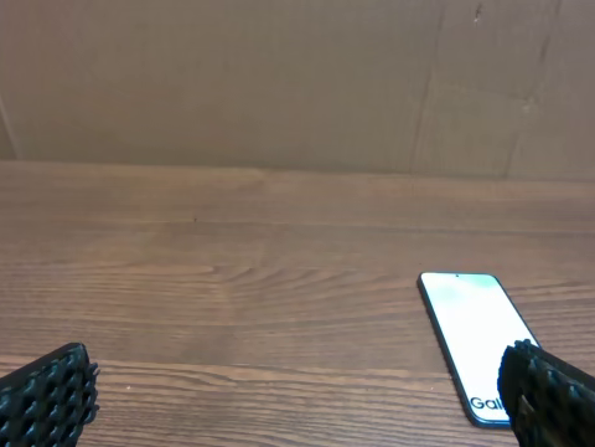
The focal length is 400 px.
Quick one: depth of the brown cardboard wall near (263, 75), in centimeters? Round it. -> Roughly 56cm
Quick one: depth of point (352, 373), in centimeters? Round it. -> Roughly 30cm
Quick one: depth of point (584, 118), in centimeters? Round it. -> Roughly 58cm
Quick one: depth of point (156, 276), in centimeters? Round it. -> Roughly 38cm
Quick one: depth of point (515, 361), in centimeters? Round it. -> Roughly 9cm
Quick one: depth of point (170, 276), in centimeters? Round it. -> Roughly 39cm
